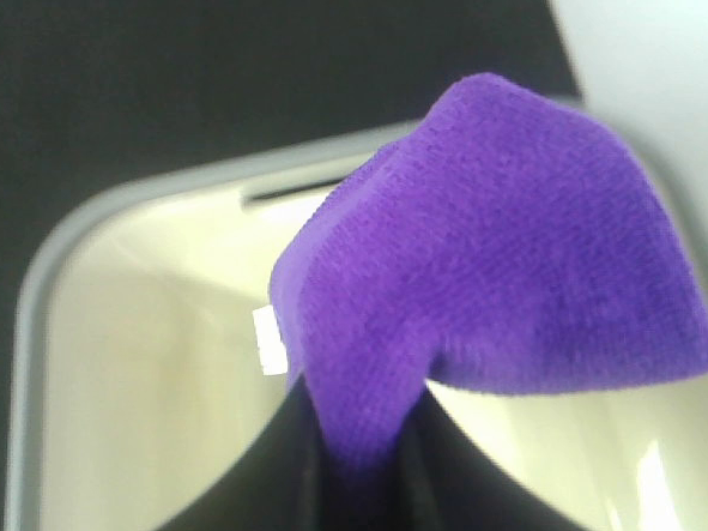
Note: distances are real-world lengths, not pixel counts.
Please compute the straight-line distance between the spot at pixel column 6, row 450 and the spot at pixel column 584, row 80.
50.3 centimetres
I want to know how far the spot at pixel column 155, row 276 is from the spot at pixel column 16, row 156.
30.6 centimetres
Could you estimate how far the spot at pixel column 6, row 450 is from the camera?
43.0 centimetres
